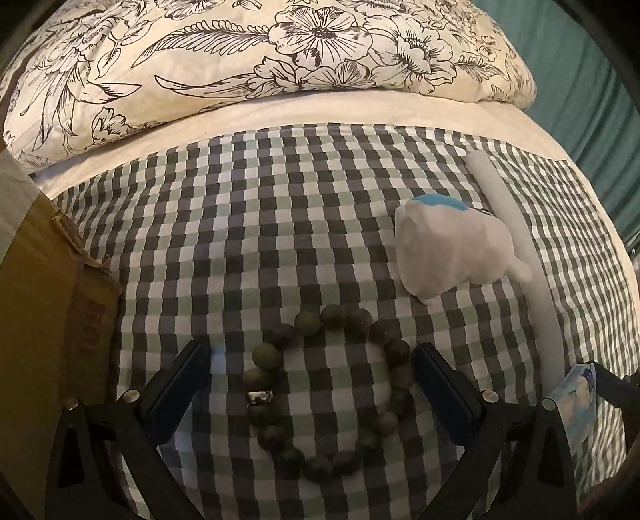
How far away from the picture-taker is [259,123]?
185 mm

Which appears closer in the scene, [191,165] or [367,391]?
[367,391]

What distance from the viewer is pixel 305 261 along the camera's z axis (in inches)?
4.93

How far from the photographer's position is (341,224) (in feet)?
0.445

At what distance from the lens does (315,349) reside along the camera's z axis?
0.348 ft

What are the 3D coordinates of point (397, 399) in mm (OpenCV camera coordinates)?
(39, 55, 95)

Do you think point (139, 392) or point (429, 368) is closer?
point (139, 392)

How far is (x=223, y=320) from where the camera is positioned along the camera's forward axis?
0.363 ft

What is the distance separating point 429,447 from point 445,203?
10.8 cm

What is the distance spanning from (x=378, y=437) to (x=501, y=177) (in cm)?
21.0

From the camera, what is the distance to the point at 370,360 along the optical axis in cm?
10.3

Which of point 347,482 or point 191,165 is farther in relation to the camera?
point 191,165

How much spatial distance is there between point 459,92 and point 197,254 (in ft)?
1.217

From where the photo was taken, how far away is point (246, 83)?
0.180 m

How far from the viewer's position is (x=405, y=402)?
0.308 ft

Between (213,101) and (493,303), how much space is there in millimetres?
291

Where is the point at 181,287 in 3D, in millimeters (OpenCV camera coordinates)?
(-68, 7, 118)
